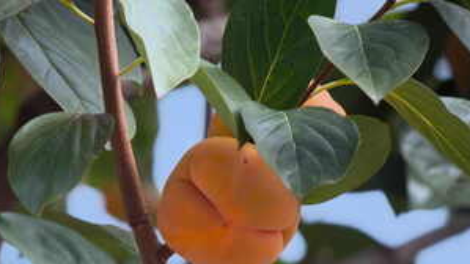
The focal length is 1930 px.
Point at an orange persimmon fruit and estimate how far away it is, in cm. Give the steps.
Pixel: (227, 209)
Opposite edges: (175, 168), (282, 250)
Apparent size = sqrt((282 - 175)^2 + (250 - 168)^2) = 135 px
Real size ≈ 6.0 cm
Distance = focal length * real size / apparent size = 1930 * 6.0 / 135 = 85.8 cm
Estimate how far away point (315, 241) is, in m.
1.512
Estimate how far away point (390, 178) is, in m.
1.209
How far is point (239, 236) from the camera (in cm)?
85.8
